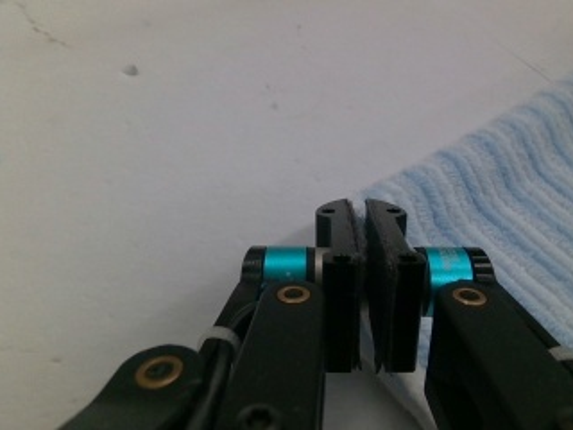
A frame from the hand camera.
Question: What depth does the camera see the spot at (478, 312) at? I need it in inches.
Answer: 2.5

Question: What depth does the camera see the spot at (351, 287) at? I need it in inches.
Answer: 3.1

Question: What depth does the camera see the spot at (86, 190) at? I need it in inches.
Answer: 5.1

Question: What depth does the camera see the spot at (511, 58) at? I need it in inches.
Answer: 8.3

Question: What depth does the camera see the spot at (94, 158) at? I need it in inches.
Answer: 5.4

